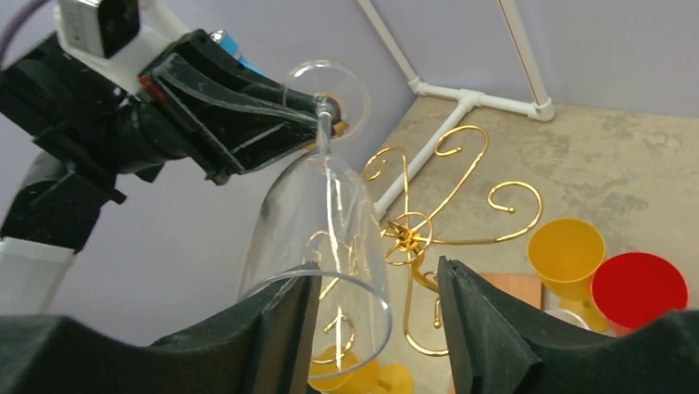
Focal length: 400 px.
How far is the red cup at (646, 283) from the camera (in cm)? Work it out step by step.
Actual size ~ 8.2 cm
Endpoints: (597, 305), (677, 270)
Size in pixels = sqrt((677 - 597)**2 + (305 - 270)**2) = 87 px
Distance from the camera = focal length * actual size / size in pixels = 400 * 8.2 / 87 = 37.7 cm
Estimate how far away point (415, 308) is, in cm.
69.7
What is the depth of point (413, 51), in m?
0.962
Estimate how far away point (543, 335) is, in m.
0.068
